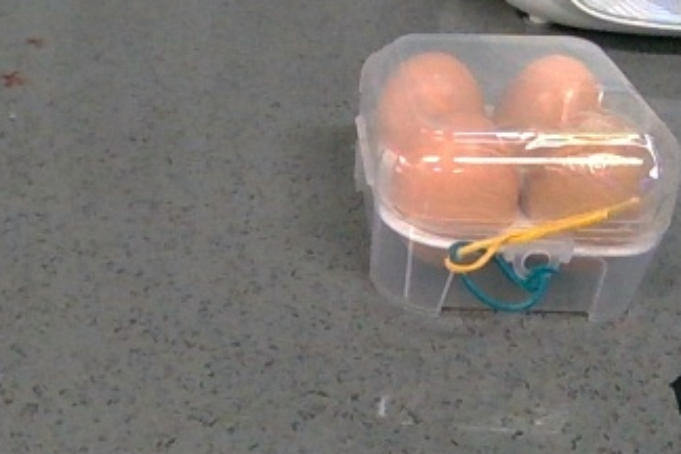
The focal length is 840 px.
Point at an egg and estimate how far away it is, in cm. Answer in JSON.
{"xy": [555, 89], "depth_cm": 30.6}
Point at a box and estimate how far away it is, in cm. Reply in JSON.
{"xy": [520, 173], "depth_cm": 26.7}
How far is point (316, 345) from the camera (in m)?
0.27
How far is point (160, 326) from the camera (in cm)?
27.6
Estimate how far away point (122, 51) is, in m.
0.47
